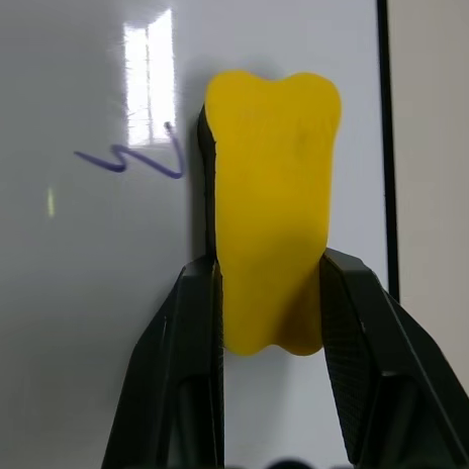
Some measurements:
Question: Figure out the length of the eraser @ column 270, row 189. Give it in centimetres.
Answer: 6.1

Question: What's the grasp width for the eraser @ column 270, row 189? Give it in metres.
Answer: 0.028

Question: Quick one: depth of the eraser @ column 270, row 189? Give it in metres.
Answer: 0.092

